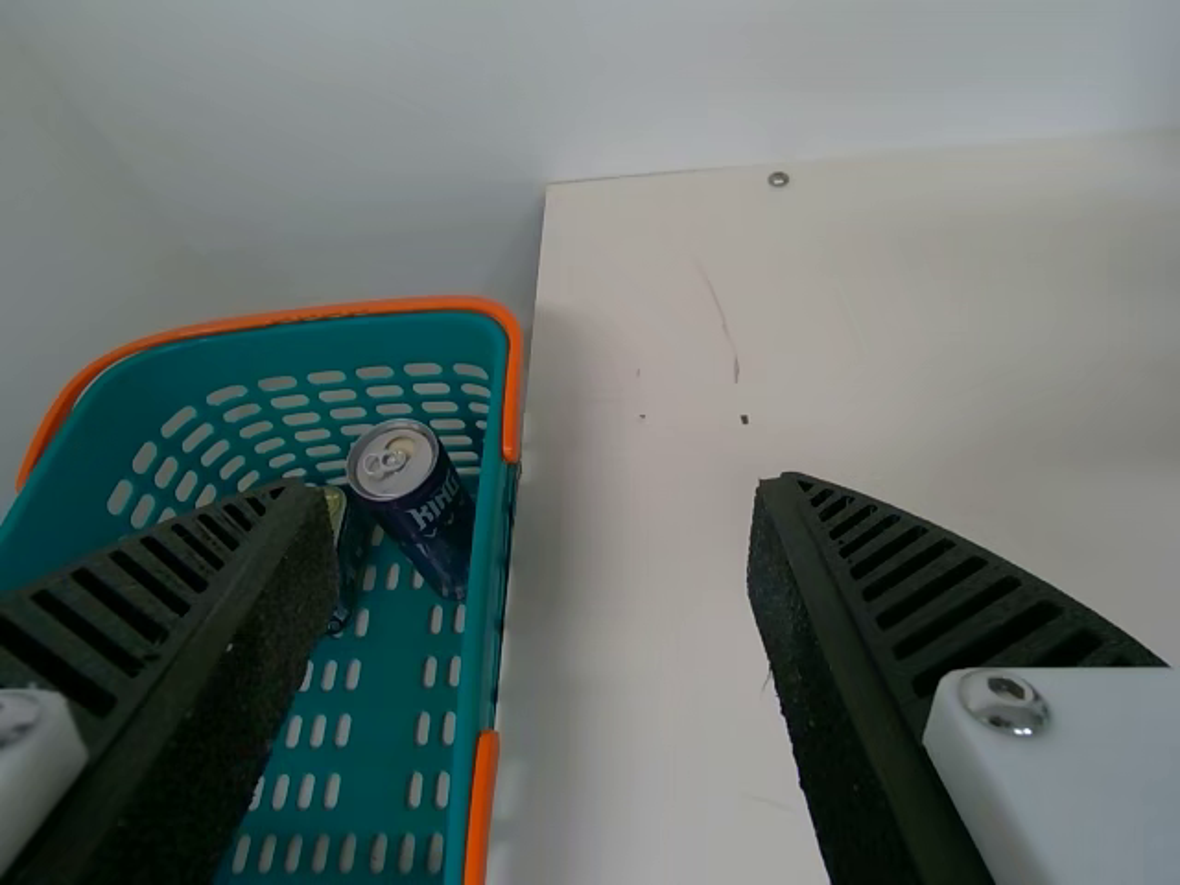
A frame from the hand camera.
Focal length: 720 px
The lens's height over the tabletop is 34.8 cm.
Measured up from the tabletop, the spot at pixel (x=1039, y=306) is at 0.0 cm.
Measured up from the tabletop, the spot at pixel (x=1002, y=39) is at 7.5 cm.
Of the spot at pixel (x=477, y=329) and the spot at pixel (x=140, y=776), the spot at pixel (x=477, y=329) is lower.
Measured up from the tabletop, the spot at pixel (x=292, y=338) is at 2.8 cm.
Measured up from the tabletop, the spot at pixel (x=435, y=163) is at 2.7 cm.
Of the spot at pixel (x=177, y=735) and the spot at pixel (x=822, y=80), the spot at pixel (x=822, y=80) is lower.
